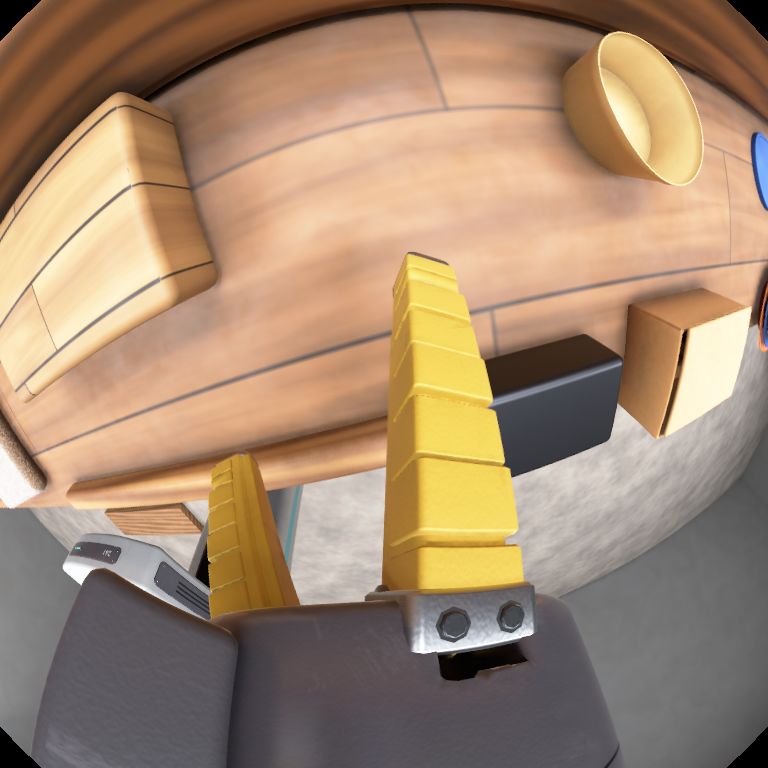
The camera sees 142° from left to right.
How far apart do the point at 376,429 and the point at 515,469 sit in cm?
9.9

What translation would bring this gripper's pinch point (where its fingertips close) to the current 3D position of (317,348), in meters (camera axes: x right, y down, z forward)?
(-0.036, -0.044, 0.056)

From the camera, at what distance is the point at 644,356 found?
0.612 feet

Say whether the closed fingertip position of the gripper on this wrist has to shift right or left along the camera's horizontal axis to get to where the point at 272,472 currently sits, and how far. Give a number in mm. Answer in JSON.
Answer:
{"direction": "left", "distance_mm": 73}

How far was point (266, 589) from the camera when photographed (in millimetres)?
71

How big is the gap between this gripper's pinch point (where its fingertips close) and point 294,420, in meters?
0.100

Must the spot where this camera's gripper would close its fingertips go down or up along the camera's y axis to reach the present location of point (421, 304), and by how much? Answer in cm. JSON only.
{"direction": "up", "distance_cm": 4.0}

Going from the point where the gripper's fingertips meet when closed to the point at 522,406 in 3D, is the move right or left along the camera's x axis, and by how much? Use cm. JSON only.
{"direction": "right", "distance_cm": 8.7}

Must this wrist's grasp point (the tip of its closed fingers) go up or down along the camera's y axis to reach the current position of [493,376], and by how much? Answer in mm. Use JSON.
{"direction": "up", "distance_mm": 26}

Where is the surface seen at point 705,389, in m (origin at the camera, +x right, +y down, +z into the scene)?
(0.267, 0.005, 0.158)

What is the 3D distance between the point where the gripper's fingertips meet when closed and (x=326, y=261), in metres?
0.102

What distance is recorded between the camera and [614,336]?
20.5 cm

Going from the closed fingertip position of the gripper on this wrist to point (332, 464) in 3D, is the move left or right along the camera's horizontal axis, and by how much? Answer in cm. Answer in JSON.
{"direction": "left", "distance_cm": 2.9}

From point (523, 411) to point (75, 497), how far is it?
1.545ft

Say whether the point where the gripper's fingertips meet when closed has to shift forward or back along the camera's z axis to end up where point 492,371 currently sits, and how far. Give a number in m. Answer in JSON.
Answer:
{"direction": "forward", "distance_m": 0.047}

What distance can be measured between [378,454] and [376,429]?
0.66 inches

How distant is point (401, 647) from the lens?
1.07 inches

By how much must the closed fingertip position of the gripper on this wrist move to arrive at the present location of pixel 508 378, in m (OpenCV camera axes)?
(0.081, -0.024, 0.036)

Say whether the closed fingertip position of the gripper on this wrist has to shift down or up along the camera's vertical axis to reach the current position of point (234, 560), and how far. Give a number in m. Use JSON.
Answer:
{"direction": "down", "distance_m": 0.035}

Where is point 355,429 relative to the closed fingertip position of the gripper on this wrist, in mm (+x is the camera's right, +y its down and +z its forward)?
(-13, 10, 72)
